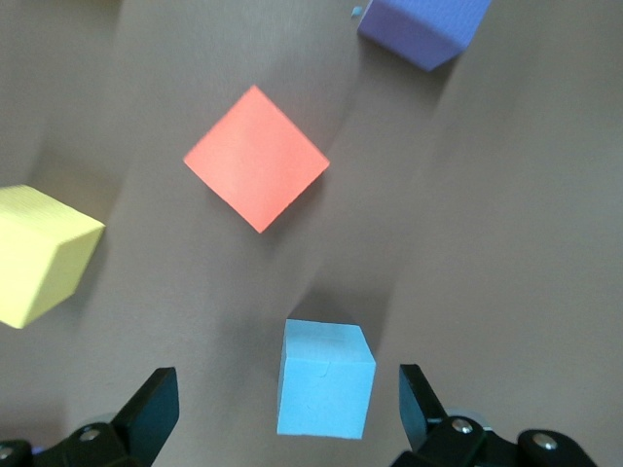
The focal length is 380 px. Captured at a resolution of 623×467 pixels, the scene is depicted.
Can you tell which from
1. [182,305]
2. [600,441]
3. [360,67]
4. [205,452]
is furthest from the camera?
[600,441]

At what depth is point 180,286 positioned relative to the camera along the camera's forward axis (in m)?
0.288

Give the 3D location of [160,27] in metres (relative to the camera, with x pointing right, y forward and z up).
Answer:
(-0.103, 0.249, 0.139)

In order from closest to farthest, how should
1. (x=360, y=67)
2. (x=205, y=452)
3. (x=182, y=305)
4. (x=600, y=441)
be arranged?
(x=360, y=67)
(x=182, y=305)
(x=205, y=452)
(x=600, y=441)

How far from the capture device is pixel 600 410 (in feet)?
1.115

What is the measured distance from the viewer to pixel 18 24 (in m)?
0.243

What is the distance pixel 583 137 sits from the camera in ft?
0.931

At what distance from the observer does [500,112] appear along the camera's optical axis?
0.905 feet

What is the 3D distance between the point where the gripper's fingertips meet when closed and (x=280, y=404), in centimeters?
9.6

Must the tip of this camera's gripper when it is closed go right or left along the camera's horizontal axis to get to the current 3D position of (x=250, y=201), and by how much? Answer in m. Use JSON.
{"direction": "left", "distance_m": 0.026}

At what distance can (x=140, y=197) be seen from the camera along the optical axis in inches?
10.73

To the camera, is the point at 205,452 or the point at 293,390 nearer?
the point at 293,390

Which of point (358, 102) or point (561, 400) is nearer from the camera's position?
point (358, 102)

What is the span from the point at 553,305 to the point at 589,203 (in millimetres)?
87

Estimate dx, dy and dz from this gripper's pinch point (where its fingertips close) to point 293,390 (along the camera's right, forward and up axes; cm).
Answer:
(-0.2, 7.9, -4.1)

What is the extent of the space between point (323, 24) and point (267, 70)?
49 mm

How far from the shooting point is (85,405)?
302 mm

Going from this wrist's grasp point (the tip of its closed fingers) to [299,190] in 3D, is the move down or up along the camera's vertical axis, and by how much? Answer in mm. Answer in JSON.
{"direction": "up", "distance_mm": 86}

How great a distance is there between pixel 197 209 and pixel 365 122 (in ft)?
0.454

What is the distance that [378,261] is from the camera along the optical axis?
29.5cm

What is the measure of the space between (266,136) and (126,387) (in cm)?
23.6

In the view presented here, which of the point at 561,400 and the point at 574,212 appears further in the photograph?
the point at 561,400

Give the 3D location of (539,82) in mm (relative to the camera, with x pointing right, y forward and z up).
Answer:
(165, 273, 112)

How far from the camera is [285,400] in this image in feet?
0.799

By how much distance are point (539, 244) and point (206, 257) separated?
0.863 feet

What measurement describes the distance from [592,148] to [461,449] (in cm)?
28.7

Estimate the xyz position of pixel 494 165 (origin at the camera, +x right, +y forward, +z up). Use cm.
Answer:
(13.7, 28.4, 5.3)
